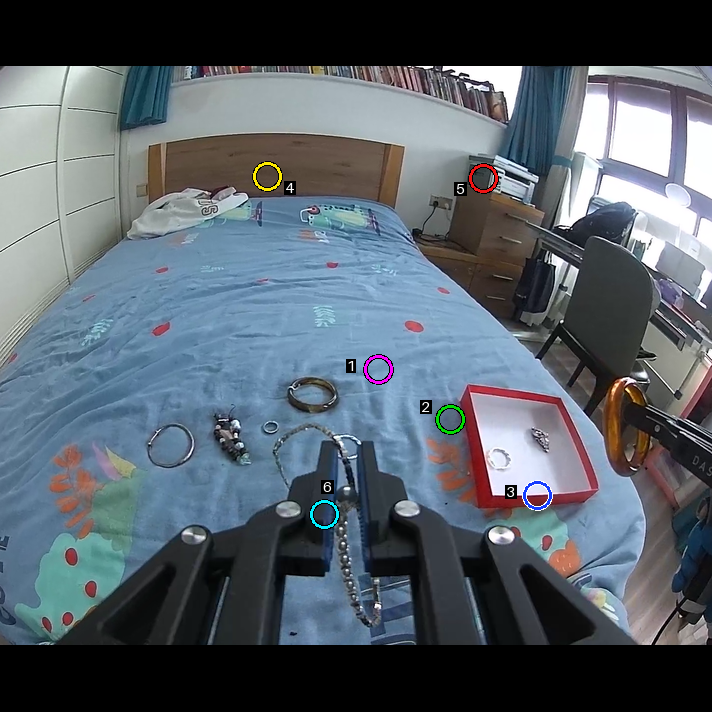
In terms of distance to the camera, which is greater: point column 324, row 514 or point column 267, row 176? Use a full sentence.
Checking point column 324, row 514 against point column 267, row 176, the farther from the camera turns out to be point column 267, row 176.
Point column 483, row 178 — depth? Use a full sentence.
Along the camera's viewing axis, point column 483, row 178 is 161.2 centimetres out.
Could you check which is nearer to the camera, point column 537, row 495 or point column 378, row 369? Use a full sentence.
Between point column 378, row 369 and point column 537, row 495, the nearer to the camera turns out to be point column 537, row 495.
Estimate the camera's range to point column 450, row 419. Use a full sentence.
The scene depth at point column 450, row 419 is 45.9 centimetres.
